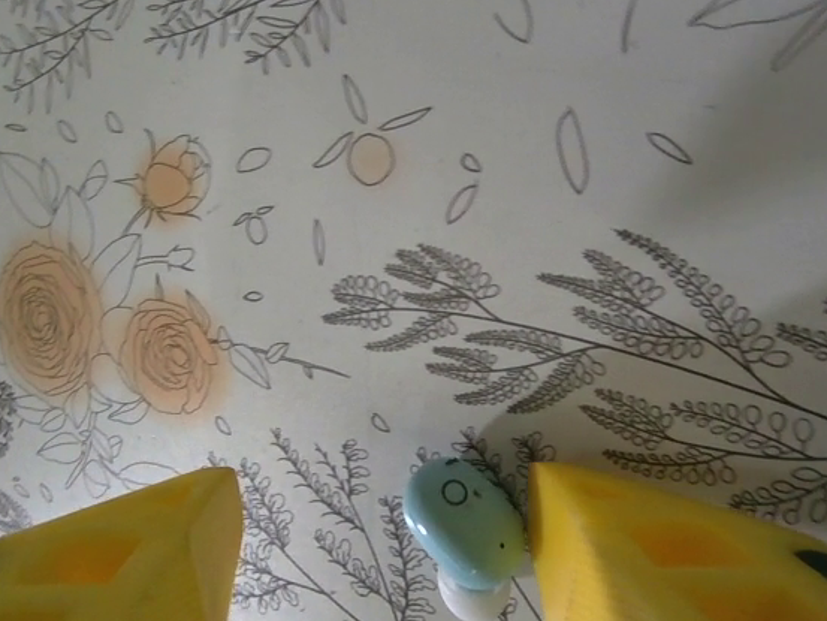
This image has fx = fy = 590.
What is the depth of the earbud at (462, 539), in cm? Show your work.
Actual size ~ 1.6 cm
Edges: (431, 554), (518, 513)
Size in pixels = sqrt((518 - 431)**2 + (554 - 513)**2) = 96 px
Depth = focal length * actual size / size in pixels = 590 * 1.6 / 96 = 9.8 cm
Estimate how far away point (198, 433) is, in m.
0.129
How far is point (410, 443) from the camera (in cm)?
10.8
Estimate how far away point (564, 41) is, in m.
0.091
